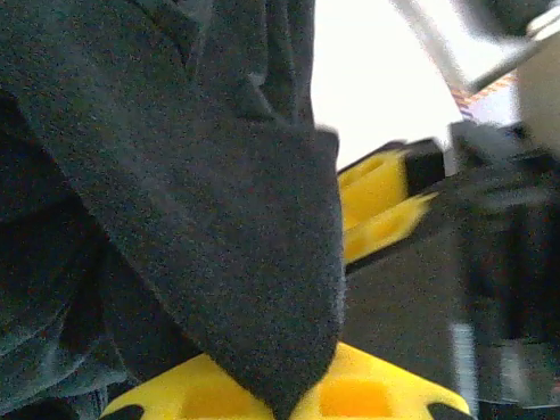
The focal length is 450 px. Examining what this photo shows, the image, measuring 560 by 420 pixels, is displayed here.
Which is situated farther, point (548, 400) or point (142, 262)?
point (548, 400)

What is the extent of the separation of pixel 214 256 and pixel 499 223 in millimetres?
70

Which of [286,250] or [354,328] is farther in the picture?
[354,328]

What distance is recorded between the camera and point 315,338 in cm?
7.3

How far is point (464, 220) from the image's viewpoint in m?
0.107

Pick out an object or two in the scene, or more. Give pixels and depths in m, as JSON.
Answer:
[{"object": "black cloth", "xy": [207, 197], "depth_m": 0.079}]

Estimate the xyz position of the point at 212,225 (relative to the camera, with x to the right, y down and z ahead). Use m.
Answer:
(-0.011, 0.003, 0.076)

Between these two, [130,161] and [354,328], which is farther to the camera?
[354,328]

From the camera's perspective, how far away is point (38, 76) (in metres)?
0.077

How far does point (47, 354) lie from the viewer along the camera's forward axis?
0.424 feet

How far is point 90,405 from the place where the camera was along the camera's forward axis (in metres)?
0.162

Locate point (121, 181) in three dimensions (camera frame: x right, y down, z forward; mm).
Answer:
(-26, -5, 73)

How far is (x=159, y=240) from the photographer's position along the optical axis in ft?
0.233

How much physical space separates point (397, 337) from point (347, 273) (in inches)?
0.84

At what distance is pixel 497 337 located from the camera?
117mm

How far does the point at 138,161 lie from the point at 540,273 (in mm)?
96

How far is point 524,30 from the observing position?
106 millimetres

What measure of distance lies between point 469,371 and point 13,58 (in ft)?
0.414
